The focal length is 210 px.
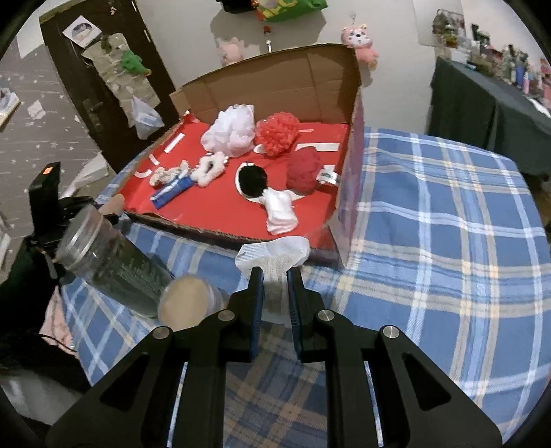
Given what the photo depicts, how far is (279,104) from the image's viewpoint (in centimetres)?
33.2

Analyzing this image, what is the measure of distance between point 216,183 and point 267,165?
0.078 metres

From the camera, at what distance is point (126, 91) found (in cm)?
97.8

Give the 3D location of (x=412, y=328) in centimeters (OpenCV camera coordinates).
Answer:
(10.3, 8.1, 11.8)

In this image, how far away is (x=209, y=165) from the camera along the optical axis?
1.046 feet

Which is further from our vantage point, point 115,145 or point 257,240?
point 115,145

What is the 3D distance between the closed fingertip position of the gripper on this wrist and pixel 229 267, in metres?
0.084

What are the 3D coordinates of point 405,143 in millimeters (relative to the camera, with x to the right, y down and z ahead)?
(190, -111, 250)

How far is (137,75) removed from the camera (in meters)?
1.008

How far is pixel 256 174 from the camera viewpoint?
24.2 cm

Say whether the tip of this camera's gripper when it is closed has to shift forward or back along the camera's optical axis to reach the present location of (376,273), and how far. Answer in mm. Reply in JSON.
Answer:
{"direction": "forward", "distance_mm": 28}

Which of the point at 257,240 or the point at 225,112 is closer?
the point at 257,240

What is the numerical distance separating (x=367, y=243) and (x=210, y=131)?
28.4 cm

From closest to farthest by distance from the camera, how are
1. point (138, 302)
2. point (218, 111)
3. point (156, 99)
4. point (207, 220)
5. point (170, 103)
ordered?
point (138, 302)
point (207, 220)
point (218, 111)
point (156, 99)
point (170, 103)

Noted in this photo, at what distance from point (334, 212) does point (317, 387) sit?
12.2 centimetres

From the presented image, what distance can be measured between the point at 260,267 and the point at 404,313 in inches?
4.58

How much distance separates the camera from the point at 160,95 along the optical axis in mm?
1276

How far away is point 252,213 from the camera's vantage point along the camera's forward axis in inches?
9.38

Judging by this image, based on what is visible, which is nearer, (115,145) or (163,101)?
(115,145)

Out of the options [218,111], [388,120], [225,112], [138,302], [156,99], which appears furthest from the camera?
[156,99]

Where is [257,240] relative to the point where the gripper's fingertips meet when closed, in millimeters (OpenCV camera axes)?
(-14, -20, 40)

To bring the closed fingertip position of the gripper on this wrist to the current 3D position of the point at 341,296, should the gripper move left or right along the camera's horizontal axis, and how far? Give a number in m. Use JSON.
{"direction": "right", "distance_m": 0.052}

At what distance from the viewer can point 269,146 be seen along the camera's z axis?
0.934 feet

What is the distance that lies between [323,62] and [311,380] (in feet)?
1.215

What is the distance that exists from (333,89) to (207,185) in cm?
24.3

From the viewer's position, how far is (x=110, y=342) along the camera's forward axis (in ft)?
0.570

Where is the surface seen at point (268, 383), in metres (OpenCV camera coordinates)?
(-0.004, 0.121, 0.124)
